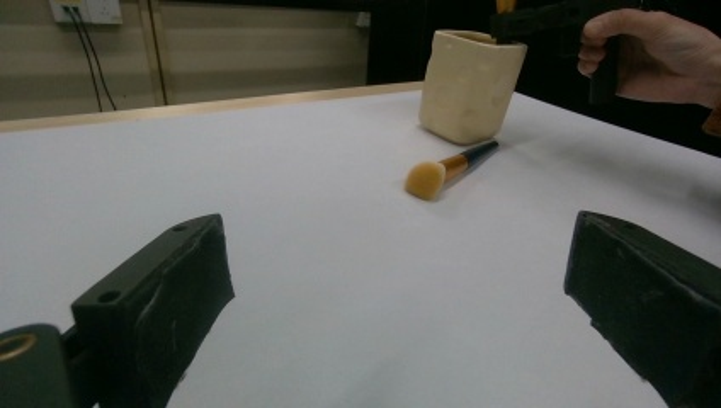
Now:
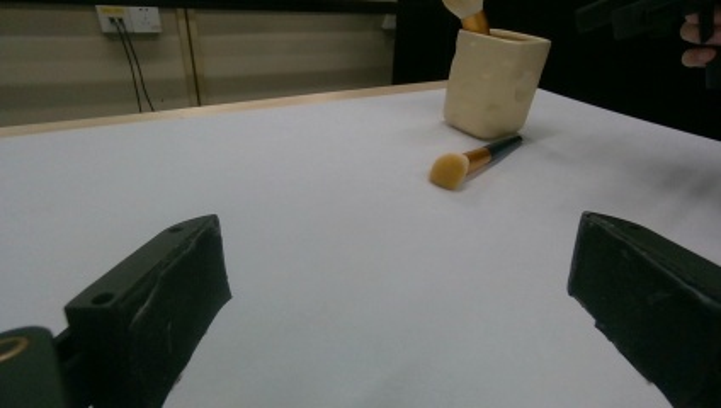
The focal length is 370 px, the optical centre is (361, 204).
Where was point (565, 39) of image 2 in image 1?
[539, 44]
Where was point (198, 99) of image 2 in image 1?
[164, 97]
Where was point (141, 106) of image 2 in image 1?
[101, 102]
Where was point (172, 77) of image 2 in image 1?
[135, 72]
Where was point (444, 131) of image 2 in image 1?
[420, 136]
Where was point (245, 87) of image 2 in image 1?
[215, 83]
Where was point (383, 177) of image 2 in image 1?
[357, 187]
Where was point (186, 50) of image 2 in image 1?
[150, 43]
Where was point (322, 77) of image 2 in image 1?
[295, 74]
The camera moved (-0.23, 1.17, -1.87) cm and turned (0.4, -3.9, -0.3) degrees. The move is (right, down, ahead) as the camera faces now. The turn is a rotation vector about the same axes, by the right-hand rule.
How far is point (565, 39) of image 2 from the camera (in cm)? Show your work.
Match in image 1: (539, 44)
Lens distortion: small
Without the rotation = (539, 44) rotated by (-0.4, 3.9, 0.3) degrees = (571, 42)
Shift in x = 571 - 565 = 6 px, too small to triangulate
Estimated depth ≈ 86.3 cm
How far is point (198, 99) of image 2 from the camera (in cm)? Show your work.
Match in image 1: (164, 97)
Lens distortion: small
Without the rotation = (164, 97) rotated by (-0.4, 3.9, 0.3) degrees = (196, 102)
Shift in y = 102 - 99 = 3 px, too small to triangulate
Estimated depth ≈ 144.5 cm
